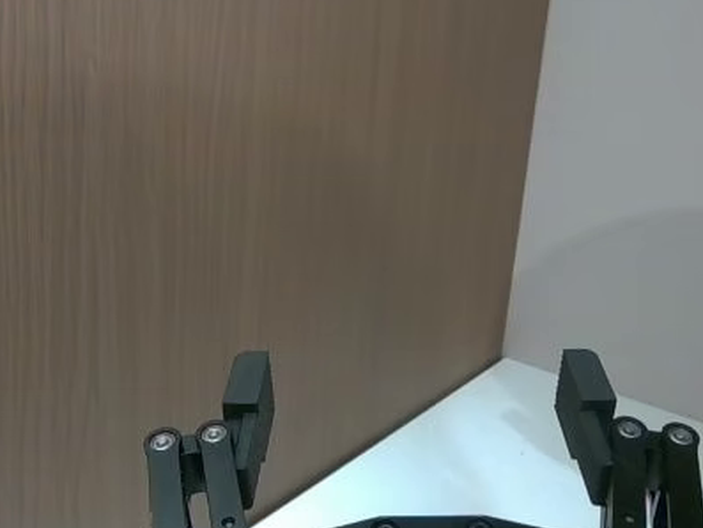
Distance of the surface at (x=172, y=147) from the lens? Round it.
Around 39 centimeters.
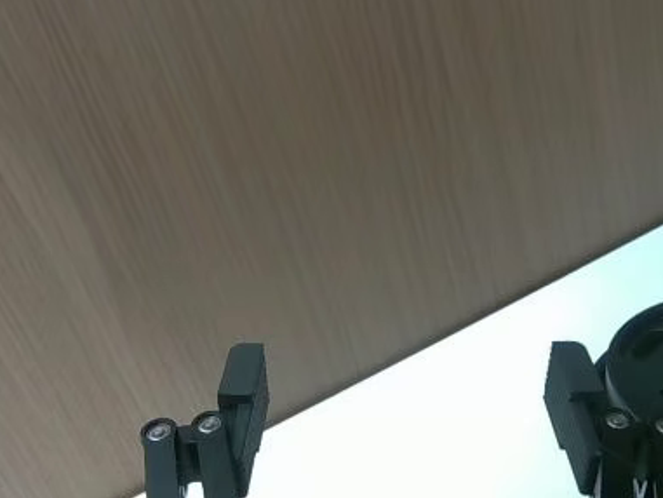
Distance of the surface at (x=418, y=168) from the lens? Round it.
Around 40 centimeters.
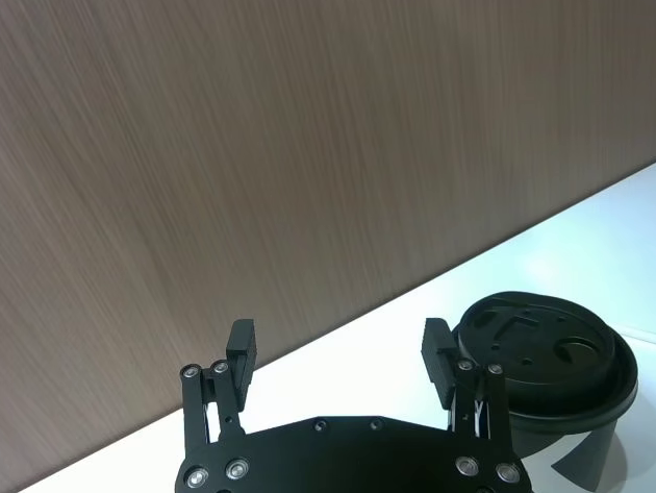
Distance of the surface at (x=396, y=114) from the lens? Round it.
Around 39 centimeters.
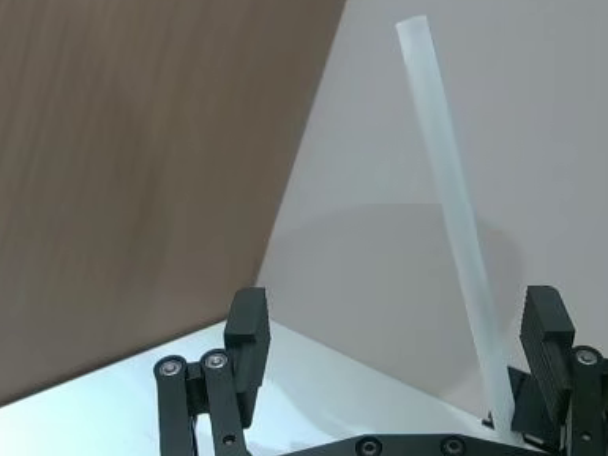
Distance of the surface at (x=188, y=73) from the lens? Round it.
Around 58 centimeters.
